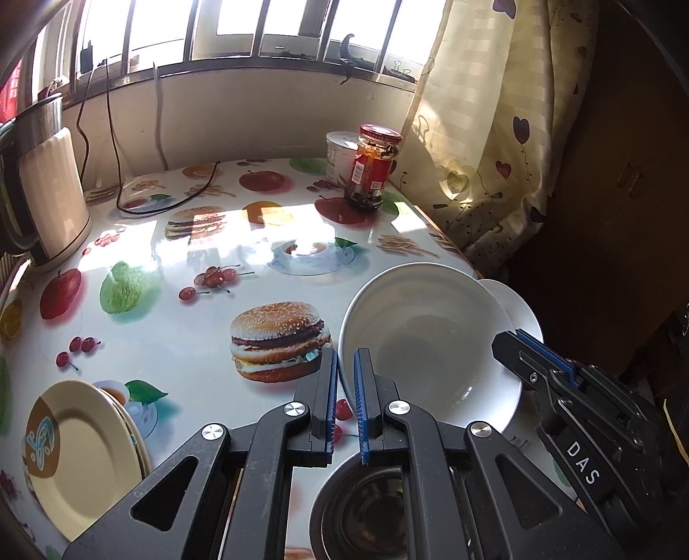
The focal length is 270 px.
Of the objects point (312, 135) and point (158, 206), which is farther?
point (312, 135)

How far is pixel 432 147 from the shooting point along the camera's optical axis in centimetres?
49.0

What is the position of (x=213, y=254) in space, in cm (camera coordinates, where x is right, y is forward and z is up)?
(-15.3, 28.6, 4.1)

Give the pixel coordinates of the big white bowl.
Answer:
[426, 345]

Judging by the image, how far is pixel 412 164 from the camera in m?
0.53

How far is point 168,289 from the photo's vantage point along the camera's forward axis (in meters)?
0.24

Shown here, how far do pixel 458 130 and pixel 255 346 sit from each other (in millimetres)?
534

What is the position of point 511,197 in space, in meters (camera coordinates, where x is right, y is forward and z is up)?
(0.419, 0.530, 0.225)

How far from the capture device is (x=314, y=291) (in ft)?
0.93

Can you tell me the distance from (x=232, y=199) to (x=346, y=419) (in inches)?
13.74

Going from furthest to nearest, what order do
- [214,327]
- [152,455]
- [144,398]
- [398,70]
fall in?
[398,70] → [214,327] → [144,398] → [152,455]

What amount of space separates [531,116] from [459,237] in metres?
0.33

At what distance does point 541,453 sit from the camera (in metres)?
0.19

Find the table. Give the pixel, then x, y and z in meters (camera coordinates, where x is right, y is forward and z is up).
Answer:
[181,328], at (-0.153, 0.216, -0.037)

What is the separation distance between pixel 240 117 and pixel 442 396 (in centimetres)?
57.4

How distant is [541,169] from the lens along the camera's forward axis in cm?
38.4

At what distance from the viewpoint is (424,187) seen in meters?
0.54

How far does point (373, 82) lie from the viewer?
465 mm
